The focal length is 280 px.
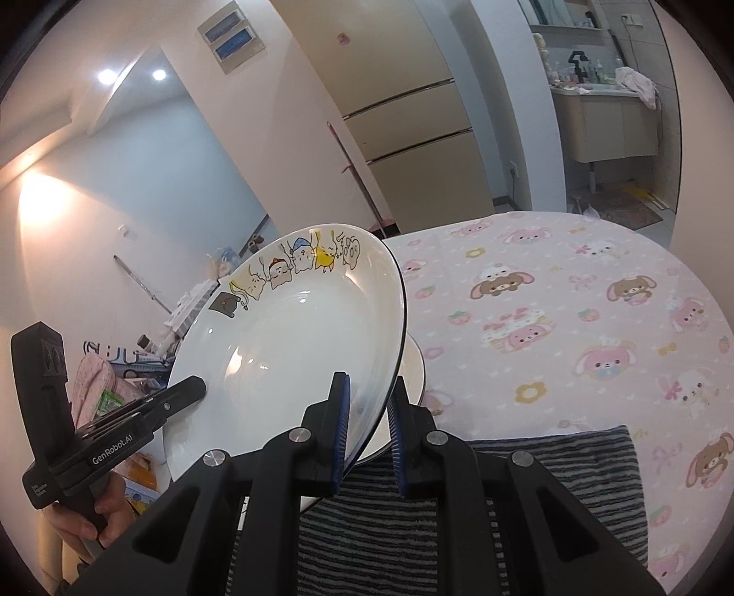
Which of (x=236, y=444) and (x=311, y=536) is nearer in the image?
(x=236, y=444)

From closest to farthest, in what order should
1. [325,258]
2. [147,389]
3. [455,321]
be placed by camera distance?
[325,258] → [455,321] → [147,389]

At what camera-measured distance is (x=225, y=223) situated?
3009 millimetres

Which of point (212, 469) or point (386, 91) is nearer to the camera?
point (212, 469)

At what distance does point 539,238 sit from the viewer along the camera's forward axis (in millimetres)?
404

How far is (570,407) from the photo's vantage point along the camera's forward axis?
224 mm

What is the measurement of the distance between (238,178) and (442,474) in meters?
4.104

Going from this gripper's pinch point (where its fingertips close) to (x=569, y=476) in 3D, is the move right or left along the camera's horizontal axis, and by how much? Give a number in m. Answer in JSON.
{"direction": "right", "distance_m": 0.168}

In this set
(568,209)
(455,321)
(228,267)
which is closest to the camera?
(455,321)

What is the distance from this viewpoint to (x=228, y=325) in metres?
0.220

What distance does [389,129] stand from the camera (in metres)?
1.058

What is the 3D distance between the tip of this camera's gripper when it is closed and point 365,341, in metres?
0.027

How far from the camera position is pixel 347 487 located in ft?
0.832

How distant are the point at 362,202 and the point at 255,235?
87.74 inches

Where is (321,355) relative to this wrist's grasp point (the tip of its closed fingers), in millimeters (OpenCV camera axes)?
(-28, -9, 36)

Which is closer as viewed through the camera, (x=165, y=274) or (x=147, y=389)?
(x=147, y=389)

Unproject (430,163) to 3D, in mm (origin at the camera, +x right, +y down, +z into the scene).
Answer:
(294, -672, 1153)

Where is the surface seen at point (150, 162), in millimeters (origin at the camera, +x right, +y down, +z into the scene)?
(-2262, -1534, 1998)

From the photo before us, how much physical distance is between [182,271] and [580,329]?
2979mm

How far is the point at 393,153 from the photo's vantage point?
1142 millimetres

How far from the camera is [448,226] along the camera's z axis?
0.537 metres

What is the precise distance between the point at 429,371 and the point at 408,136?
1.126 m

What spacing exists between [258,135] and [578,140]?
1.922 meters

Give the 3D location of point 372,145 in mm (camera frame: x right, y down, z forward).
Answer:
(25, -742, 1121)

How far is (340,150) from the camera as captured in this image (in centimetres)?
141.9

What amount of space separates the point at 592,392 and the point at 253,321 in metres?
0.343

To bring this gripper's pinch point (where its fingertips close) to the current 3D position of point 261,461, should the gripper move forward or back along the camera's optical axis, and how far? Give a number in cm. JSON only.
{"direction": "back", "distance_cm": 6.4}
